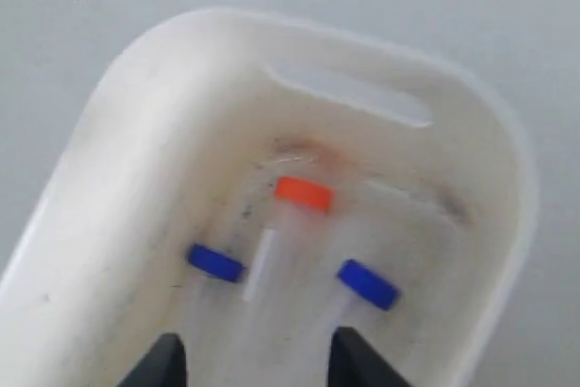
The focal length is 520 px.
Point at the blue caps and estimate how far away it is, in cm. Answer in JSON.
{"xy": [215, 262], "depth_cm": 32.3}
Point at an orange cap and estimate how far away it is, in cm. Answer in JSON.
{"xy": [303, 194], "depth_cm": 31.6}
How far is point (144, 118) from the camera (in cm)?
23.9
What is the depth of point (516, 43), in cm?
29.4
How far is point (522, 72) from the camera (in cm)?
29.1
